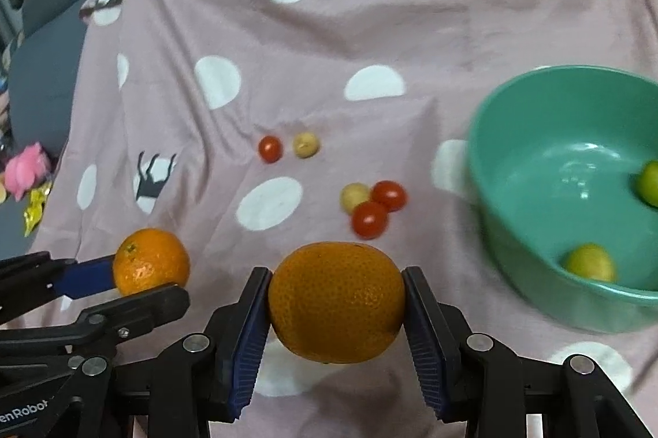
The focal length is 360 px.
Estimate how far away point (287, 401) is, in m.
0.170
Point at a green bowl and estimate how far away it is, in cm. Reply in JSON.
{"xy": [562, 143], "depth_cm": 25.4}
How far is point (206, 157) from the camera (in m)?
0.402
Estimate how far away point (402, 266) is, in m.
0.239
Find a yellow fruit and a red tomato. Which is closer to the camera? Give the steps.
Yellow fruit: pixel (334, 294), depth ≈ 9.7 cm
Red tomato: pixel (369, 216), depth ≈ 26.3 cm
Comparison: 9.7 < 26.3
Closer: yellow fruit
